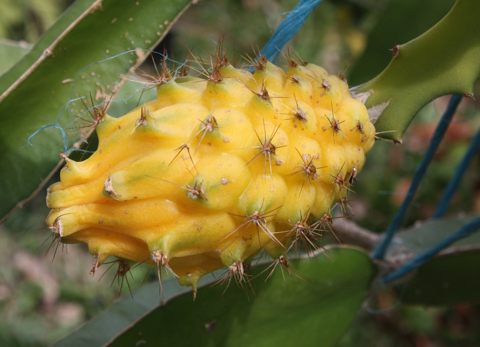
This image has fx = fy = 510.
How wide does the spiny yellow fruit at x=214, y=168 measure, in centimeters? 7.3 cm.
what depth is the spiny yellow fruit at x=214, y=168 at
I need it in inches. 5.9 in.
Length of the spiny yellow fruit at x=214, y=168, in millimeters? 105 mm.
